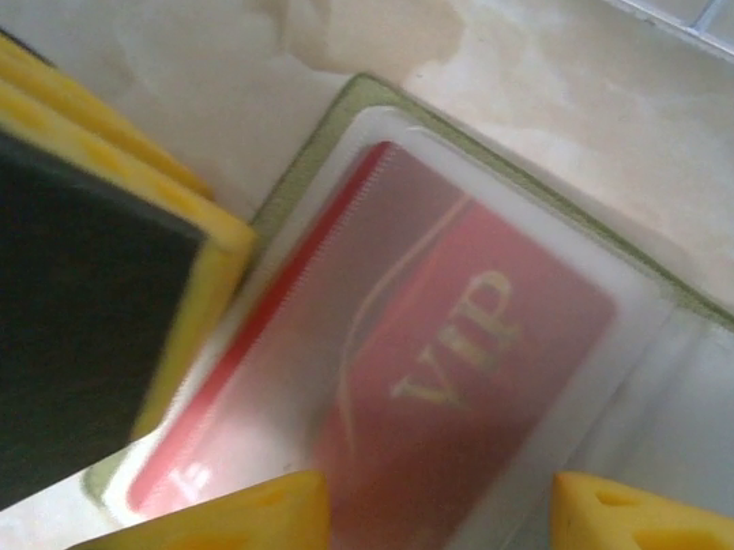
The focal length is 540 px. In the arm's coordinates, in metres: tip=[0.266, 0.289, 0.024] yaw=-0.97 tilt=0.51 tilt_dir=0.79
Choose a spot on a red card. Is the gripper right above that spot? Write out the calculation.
Red card: at (450, 357)
Spot straight below the gripper: (445, 478)
Gap right in the image ~ 0.001 m
Gap up in the image ~ 0.024 m
Image right, in the arm's axes = (cos(yaw), sin(yaw)) = (cos(-0.97), sin(-0.97)) = (0.565, -0.825)
Image up, in the arm's axes = (-sin(yaw), cos(yaw)) = (0.825, 0.565)
Move = gap right * image right + gap up * image up = 0.001 * (0.565, -0.825) + 0.024 * (0.825, 0.565) = (0.020, 0.013) m
Goal = tip + move = (0.266, 0.289) + (0.020, 0.013) = (0.286, 0.302) m
Length of the move = sqrt(0.020**2 + 0.013**2) = 0.024 m
Lined up (within 0.02 m)? 0.024 >= 0.02, so no
